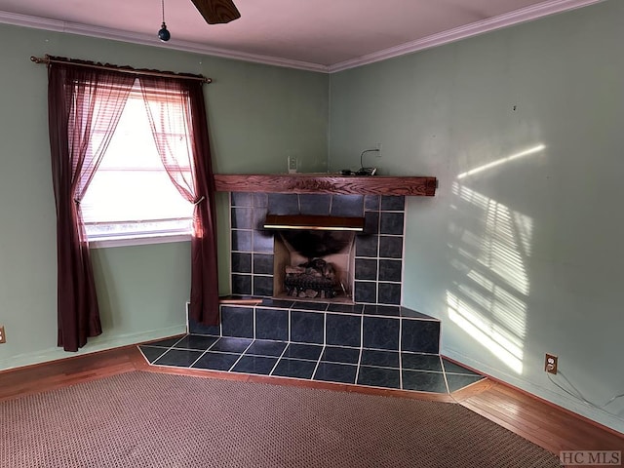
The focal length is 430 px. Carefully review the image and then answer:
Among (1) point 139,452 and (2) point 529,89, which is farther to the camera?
(2) point 529,89

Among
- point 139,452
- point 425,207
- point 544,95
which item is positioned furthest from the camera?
point 425,207

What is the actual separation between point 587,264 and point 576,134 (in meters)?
0.74

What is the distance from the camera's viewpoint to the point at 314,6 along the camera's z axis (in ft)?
8.31

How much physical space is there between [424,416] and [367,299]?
127cm

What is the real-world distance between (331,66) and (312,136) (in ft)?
2.14

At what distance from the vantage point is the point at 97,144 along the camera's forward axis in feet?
10.2

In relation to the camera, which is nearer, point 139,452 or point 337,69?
point 139,452

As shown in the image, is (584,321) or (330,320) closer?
(584,321)

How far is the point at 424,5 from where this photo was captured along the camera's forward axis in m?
2.52

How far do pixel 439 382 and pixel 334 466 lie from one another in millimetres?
1141

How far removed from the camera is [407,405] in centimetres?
264

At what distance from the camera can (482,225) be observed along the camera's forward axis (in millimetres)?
2986

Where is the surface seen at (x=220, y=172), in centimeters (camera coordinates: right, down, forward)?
(-78, -53, 369)

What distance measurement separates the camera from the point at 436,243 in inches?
130

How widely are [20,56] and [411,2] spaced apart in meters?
2.50

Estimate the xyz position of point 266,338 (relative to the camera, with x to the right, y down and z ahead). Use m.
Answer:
(-0.37, 0.87, 3.58)

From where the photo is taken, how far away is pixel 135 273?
3.42 m

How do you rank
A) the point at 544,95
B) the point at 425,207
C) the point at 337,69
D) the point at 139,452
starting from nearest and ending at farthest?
the point at 139,452, the point at 544,95, the point at 425,207, the point at 337,69

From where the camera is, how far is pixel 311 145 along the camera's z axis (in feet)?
13.6

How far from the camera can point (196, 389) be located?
2.79 metres

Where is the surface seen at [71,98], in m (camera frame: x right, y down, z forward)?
(-1.64, -0.92, 2.96)

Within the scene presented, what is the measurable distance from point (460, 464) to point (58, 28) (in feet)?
11.7
